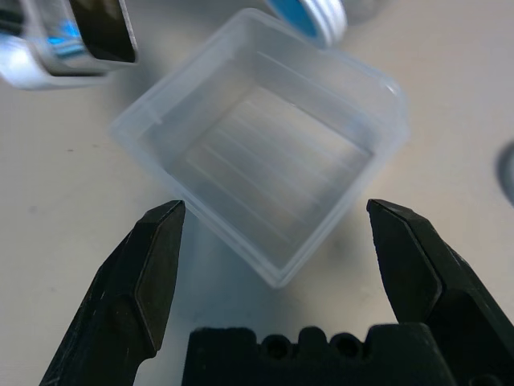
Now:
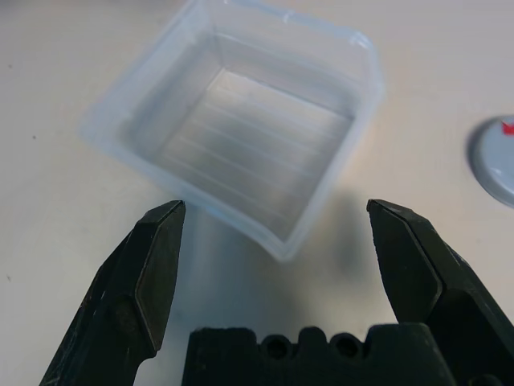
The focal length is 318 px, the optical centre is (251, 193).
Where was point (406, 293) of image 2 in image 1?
on the gripper
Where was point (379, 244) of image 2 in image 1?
on the gripper
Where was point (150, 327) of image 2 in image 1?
on the gripper
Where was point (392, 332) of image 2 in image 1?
on the gripper
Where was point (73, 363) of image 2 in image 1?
on the gripper
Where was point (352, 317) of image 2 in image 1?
hidden
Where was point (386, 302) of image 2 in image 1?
hidden
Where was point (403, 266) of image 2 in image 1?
on the gripper
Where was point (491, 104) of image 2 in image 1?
out of view
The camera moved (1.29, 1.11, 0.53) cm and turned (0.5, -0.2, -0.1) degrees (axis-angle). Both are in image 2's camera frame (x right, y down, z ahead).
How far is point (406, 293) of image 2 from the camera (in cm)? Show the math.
Match in image 1: it moves with the camera, so can't triangulate
Estimated depth ≈ 9.3 cm
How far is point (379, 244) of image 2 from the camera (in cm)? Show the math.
Match in image 1: it moves with the camera, so can't triangulate
Estimated depth ≈ 11.3 cm
